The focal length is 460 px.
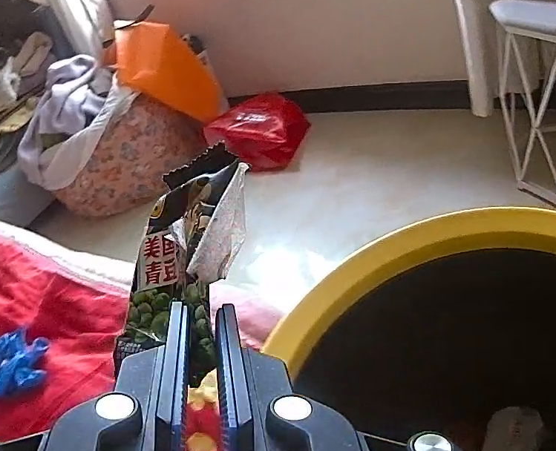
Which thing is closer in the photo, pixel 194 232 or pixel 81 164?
pixel 194 232

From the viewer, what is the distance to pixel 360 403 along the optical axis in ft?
1.001

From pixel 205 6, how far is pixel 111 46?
371mm

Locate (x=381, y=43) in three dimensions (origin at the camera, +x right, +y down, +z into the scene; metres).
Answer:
(0.335, -0.554, 1.310)

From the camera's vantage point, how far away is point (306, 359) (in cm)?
27.0

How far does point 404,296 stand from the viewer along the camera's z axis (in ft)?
0.987

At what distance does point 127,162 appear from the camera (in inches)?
56.26

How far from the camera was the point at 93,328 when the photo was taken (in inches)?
13.91

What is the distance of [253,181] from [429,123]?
1.921 ft

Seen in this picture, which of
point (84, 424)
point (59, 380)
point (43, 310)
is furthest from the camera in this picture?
point (43, 310)

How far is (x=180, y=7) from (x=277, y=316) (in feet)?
4.941

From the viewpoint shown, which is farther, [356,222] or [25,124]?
[25,124]

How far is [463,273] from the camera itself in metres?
0.296

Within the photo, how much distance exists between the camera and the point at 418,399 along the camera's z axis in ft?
1.117

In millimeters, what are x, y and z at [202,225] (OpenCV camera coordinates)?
(-21, 0, 127)

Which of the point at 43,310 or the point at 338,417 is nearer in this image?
the point at 338,417

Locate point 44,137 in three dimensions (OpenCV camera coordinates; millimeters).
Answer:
(-796, -302, 1397)

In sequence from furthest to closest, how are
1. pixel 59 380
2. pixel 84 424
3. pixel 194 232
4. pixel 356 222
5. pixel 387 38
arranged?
pixel 387 38 → pixel 356 222 → pixel 59 380 → pixel 194 232 → pixel 84 424

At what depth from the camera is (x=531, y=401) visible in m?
0.333

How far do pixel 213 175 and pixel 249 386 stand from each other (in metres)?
0.069

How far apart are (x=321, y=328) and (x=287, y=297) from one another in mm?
767

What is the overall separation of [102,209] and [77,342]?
1.249 meters

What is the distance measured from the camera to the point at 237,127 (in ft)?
4.780
